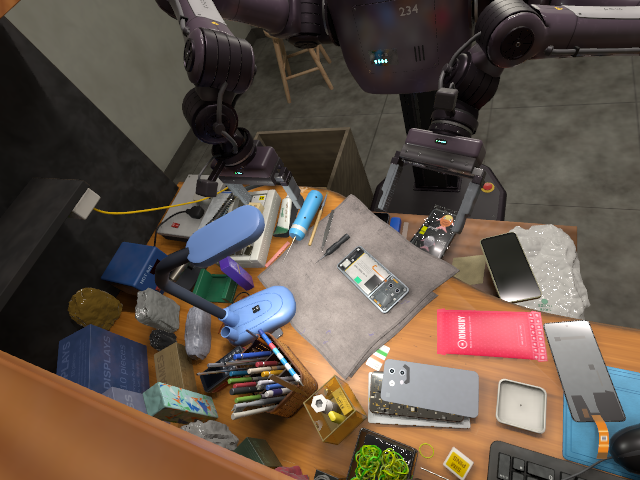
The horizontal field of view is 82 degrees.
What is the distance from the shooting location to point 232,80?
19.13 inches

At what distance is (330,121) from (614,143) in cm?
144.2

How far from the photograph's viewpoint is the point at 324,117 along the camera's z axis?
7.661ft

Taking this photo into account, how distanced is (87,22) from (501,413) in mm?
2461

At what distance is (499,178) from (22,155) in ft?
5.697

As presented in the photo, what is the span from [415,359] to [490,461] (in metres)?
0.190

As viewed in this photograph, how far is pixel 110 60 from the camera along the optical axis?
6.720 ft

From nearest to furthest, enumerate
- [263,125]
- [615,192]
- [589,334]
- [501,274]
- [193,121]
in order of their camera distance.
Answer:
[193,121] → [589,334] → [501,274] → [615,192] → [263,125]

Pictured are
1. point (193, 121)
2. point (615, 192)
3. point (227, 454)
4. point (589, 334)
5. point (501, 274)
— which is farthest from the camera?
point (615, 192)

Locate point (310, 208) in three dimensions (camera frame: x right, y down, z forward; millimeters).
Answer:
(-24, -79, 919)

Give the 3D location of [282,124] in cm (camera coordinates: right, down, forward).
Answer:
(-25.0, -76.9, 244.0)

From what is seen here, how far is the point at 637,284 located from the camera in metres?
1.302

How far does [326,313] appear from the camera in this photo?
79.4 cm

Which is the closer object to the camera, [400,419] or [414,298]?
[400,419]

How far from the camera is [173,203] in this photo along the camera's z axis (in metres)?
1.094

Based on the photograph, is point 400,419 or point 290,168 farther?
point 290,168

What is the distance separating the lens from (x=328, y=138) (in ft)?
5.204

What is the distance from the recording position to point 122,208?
1022mm

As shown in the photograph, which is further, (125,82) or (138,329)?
(125,82)

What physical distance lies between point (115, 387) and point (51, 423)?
690 mm

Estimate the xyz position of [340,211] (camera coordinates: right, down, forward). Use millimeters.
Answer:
(52, -72, 925)

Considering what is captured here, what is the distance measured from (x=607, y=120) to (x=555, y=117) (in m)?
0.205

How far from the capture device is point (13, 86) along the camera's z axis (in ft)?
2.525
